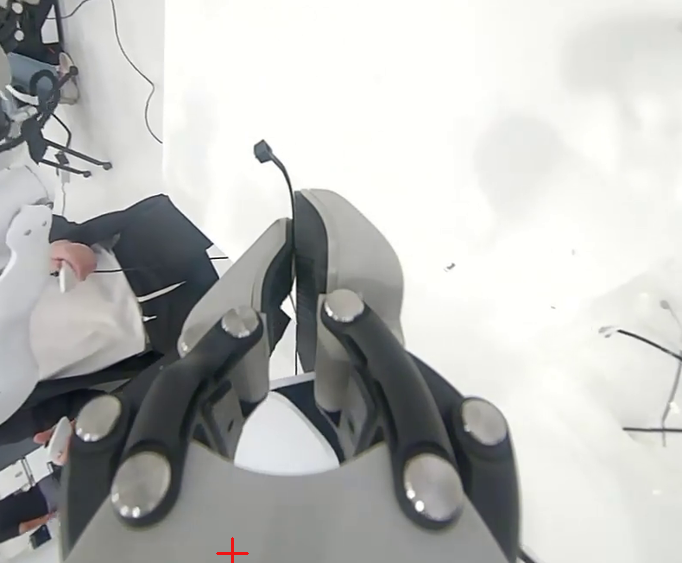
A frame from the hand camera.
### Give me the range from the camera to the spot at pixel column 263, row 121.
40.2 cm

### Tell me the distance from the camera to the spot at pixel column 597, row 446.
33.8 cm

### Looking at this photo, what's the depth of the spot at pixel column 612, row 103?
23.3 cm

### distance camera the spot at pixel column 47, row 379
89.5 cm

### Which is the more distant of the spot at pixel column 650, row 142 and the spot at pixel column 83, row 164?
The spot at pixel column 83, row 164

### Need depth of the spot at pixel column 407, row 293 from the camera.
38.6 cm

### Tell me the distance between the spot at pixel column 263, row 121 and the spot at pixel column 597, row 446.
40.8 cm

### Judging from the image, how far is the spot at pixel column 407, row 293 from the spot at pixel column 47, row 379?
94.5 cm

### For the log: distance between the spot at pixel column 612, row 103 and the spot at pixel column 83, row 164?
323.0 cm

